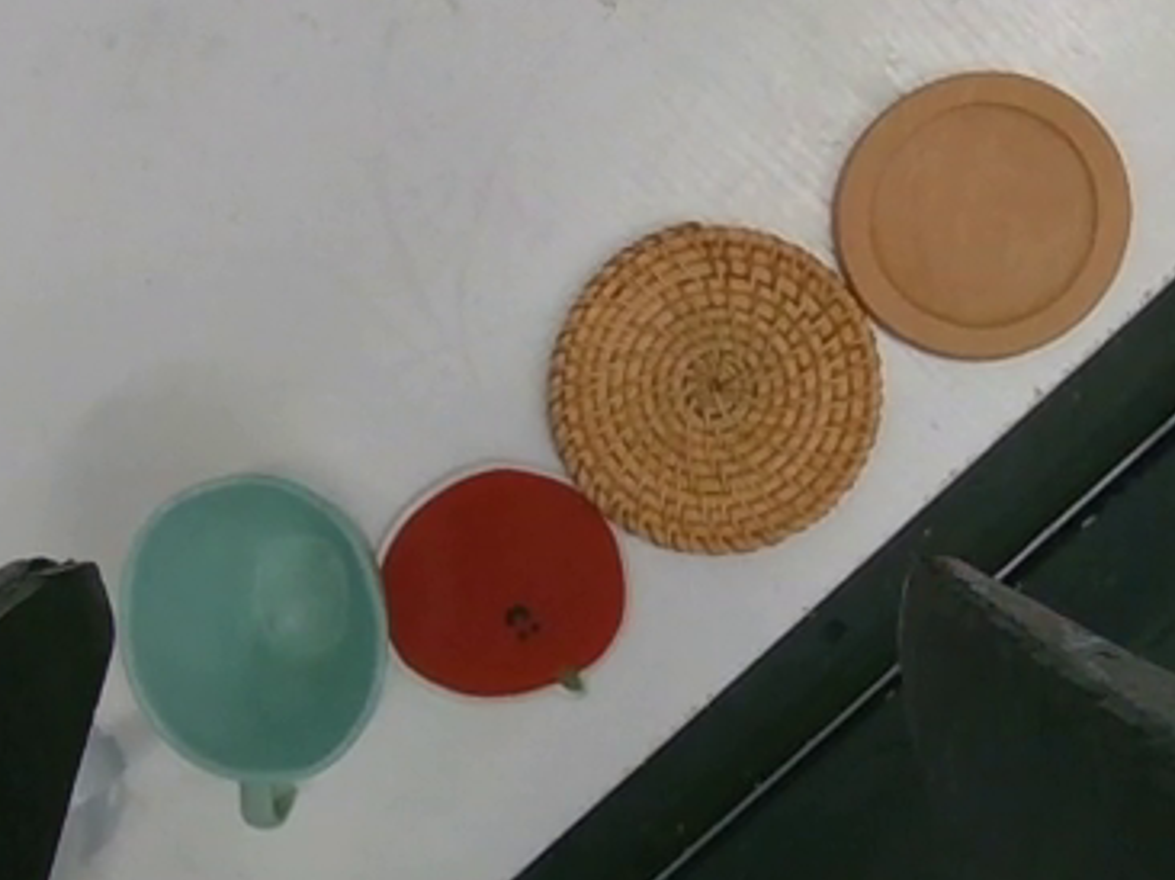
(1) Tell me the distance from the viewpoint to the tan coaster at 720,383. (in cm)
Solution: 45.7
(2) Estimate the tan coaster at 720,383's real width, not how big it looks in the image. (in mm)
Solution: 106
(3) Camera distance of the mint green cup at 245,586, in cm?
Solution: 48.0
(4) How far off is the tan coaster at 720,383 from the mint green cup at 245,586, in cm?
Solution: 17.5
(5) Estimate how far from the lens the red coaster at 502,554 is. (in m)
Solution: 0.476
